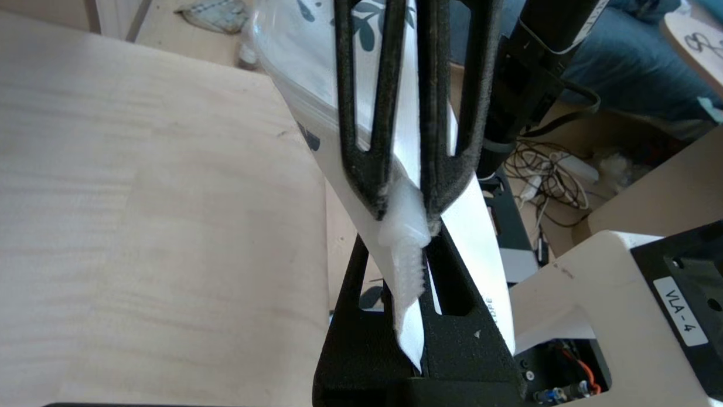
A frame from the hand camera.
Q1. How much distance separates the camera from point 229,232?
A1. roughly 242 millimetres

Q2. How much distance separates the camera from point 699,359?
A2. roughly 206 millimetres

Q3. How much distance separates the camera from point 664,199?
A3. roughly 1355 millimetres

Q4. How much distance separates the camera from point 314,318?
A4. roughly 231 millimetres

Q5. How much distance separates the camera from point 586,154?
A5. roughly 2003 millimetres

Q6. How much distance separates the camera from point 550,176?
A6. roughly 1739 millimetres

